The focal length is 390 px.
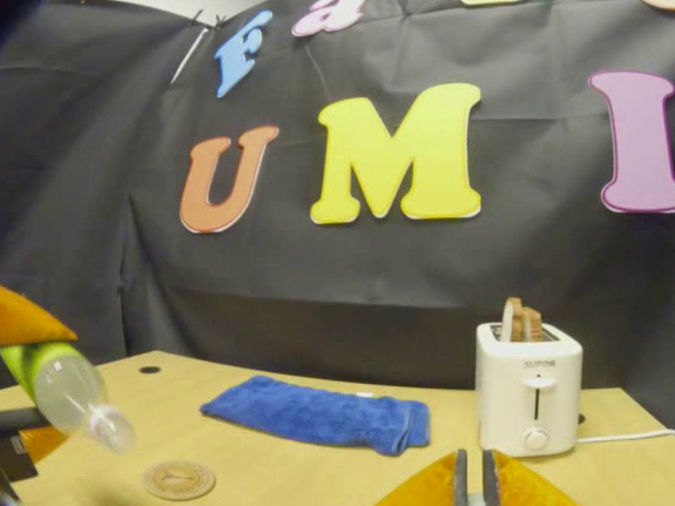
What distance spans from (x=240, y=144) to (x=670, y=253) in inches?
38.87

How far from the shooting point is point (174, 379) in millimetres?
779

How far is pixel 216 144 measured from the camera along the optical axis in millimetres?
1007

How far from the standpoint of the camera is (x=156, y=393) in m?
0.680

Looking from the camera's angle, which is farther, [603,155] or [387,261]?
[387,261]

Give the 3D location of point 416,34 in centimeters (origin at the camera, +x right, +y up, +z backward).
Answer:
(12.3, 56.9, -74.3)

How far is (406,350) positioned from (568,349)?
0.371 m

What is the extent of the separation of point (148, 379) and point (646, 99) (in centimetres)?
116.3

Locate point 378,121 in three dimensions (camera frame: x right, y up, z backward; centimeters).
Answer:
(6.6, 30.7, -75.6)

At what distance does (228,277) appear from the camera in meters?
0.910

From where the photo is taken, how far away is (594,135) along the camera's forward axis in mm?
510

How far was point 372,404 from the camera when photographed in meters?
0.598

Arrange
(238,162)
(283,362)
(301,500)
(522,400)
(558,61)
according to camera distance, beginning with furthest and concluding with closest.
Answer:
(238,162) → (283,362) → (558,61) → (522,400) → (301,500)

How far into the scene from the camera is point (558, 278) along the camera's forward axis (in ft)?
1.836

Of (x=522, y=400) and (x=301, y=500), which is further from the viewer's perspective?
(x=522, y=400)

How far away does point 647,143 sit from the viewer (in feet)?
1.485

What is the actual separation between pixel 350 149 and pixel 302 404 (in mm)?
557

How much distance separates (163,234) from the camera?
1.037 m

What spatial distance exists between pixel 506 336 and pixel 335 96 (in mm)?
683

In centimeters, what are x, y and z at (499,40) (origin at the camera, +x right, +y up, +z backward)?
(27.6, 51.4, -64.0)

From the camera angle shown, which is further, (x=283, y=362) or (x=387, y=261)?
(x=283, y=362)

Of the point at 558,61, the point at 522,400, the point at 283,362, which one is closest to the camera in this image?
the point at 522,400

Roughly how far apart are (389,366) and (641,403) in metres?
0.497
